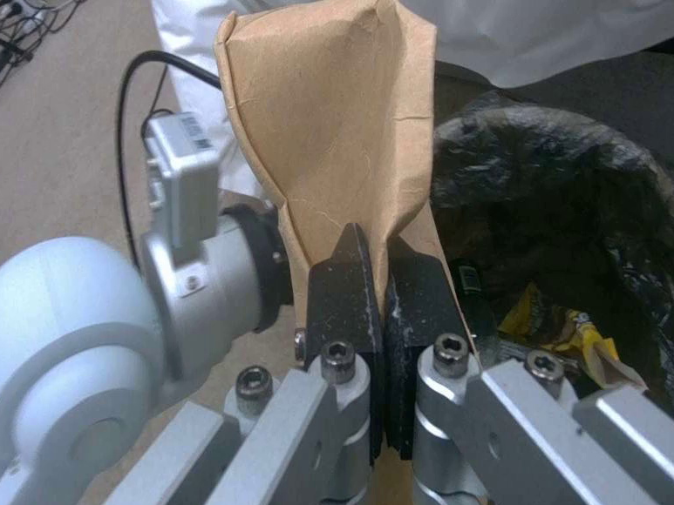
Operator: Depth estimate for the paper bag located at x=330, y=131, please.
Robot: 5.6 in
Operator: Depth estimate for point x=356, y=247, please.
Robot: 4.9 in
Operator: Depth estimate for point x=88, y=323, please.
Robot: 10.3 in
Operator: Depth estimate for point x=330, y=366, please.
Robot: 3.5 in
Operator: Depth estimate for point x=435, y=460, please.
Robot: 3.7 in
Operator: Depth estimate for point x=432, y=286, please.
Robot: 4.4 in
